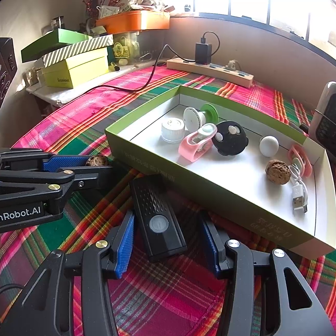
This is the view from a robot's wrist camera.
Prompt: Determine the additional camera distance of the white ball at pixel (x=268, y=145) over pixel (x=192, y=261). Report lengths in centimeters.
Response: 5.5cm

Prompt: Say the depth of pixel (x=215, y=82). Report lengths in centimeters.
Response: 33.1cm

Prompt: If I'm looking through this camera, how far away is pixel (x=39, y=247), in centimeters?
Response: 9.7cm

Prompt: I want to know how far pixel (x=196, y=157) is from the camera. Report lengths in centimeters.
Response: 15.9cm

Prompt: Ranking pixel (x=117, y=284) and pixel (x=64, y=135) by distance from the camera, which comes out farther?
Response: pixel (x=64, y=135)

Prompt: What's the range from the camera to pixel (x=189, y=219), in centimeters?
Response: 12.3cm

